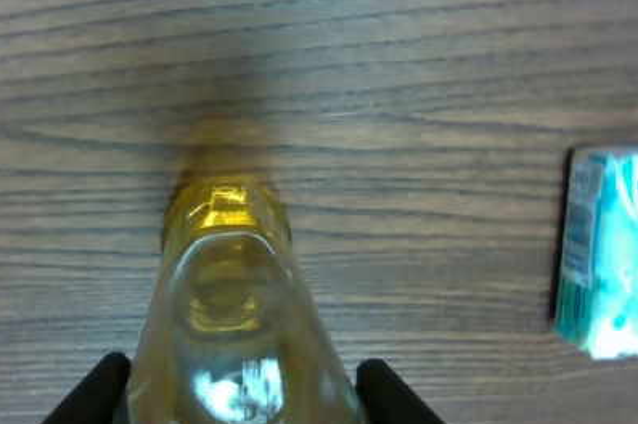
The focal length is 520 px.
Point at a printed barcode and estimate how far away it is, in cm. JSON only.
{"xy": [579, 211], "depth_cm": 18.9}
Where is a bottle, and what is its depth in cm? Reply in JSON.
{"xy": [240, 411], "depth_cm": 7.5}
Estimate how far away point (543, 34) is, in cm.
18.4
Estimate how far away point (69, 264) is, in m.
0.193
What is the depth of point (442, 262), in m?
0.203
